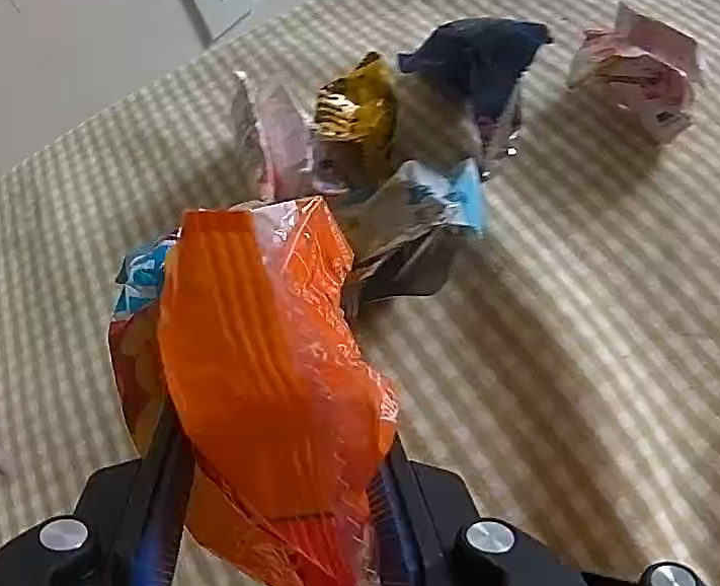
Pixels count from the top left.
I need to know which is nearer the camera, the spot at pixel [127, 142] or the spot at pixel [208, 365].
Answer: The spot at pixel [208, 365].
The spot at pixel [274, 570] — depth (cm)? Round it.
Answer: 10 cm.
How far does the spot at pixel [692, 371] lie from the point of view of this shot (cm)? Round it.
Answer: 21 cm.
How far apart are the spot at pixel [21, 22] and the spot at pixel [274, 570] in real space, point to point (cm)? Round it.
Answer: 60 cm.
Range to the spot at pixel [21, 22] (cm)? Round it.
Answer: 50 cm.
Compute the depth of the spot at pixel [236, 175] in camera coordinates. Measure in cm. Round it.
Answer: 33 cm.
